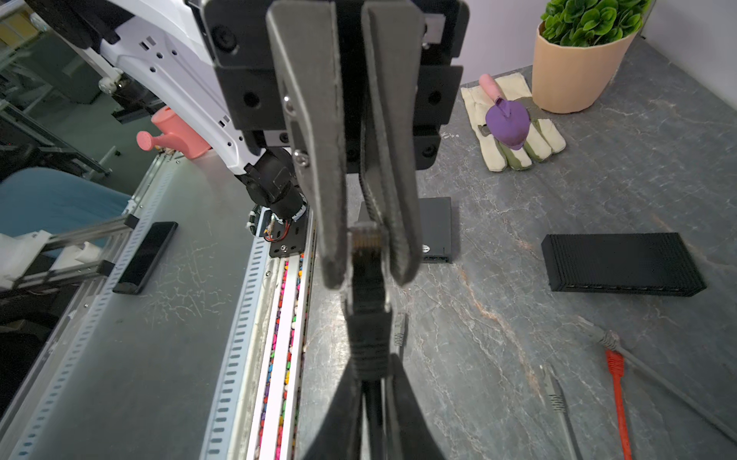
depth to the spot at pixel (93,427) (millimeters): 413
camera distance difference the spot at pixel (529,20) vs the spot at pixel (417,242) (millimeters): 507
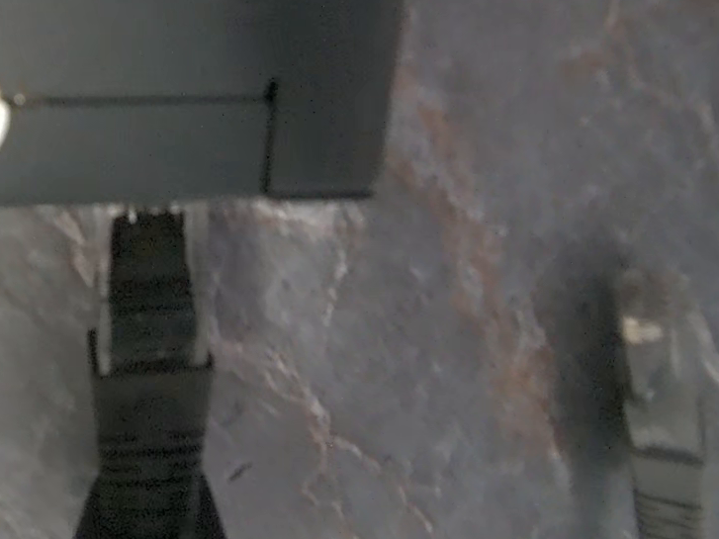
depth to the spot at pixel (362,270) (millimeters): 97
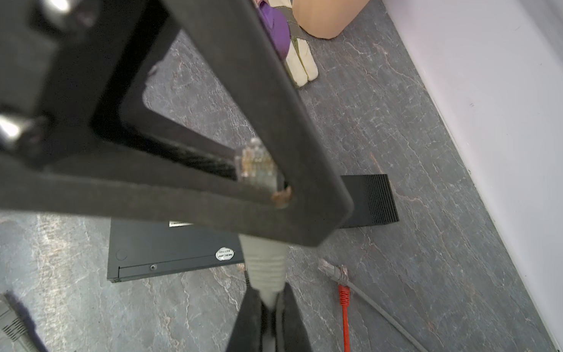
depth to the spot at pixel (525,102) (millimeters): 423
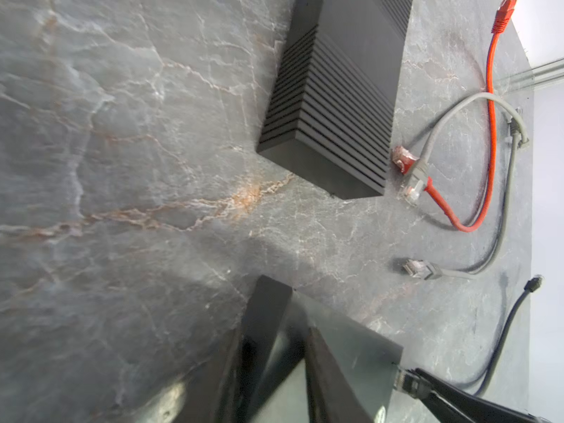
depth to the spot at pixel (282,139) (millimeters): 99
